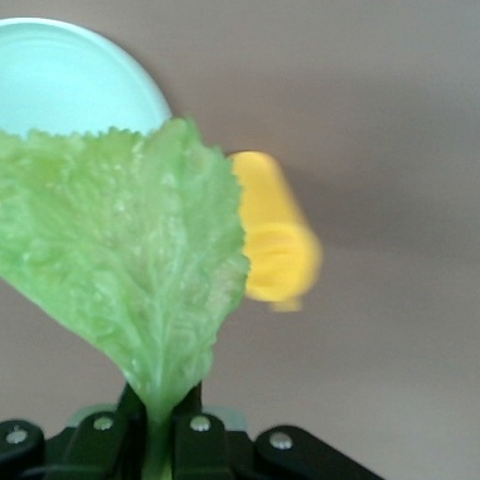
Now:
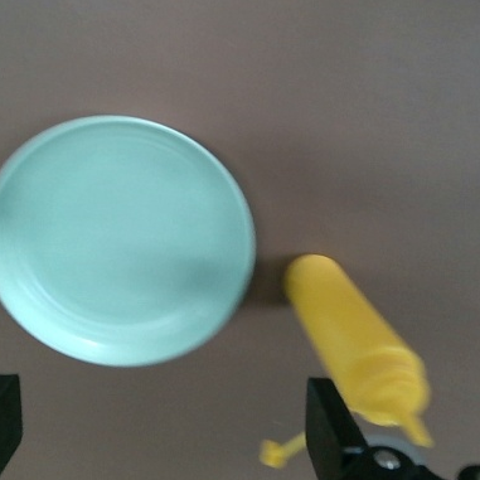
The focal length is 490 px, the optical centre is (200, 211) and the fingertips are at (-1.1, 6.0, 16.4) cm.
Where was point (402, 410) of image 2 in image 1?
[282, 285]
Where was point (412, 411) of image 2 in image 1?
[294, 288]
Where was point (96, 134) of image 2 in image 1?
[4, 40]
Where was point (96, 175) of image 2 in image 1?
[15, 82]
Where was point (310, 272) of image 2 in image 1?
[240, 164]
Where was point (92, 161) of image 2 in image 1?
[9, 68]
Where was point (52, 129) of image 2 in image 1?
out of view
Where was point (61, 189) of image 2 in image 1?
out of view
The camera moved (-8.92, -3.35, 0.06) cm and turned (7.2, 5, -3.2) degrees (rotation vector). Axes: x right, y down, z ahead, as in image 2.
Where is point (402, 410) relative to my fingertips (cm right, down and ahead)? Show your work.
Match in image 1: (282, 285)
Lens distortion: small
With the camera's turn undone = (282, 285) rotated by (-7.2, -5, 3.2) degrees = (234, 352)
Disparity in x = 234 - 402 = -168 px
Pixels from centre = 234 - 200 = 34 px
Depth = (focal length · move right - pixels from centre · move ahead) / disparity = (490 · (-8.92) - 34 · 0.06) / (-168) = (-4370.8 - 2.04) / (-168) = -4372.84 / (-168) = 26.0 cm
Right of the camera ≈ 10.8 cm
Down from the camera ≈ 10.7 cm
From the fingertips = (right, down, depth) - fingertips = (10.8, 10.7, 26.0) - (-1.1, 6.0, 16.4) = (11.9, 4.7, 9.6) cm
Between the fingers? no
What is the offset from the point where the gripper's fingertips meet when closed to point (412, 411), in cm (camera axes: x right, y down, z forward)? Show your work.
Match in image 1: (294, 288)
Lens distortion: small
With the camera's turn undone = (294, 288) rotated by (-7.2, -5, 3.2) degrees = (246, 355)
Disparity in x = 246 - 412 = -166 px
Pixels from centre = 246 - 200 = 46 px
Depth = (focal length · move right - pixels from centre · move ahead) / disparity = (490 · (-8.92) - 46 · 0.06) / (-166) = (-4370.8 - 2.76) / (-166) = -4373.56 / (-166) = 26.3 cm
Right of the camera ≈ 11.5 cm
Down from the camera ≈ 10.9 cm
From the fingertips = (right, down, depth) - fingertips = (11.5, 10.9, 26.3) - (-1.1, 6.0, 16.4) = (12.6, 4.9, 9.9) cm
Between the fingers? no
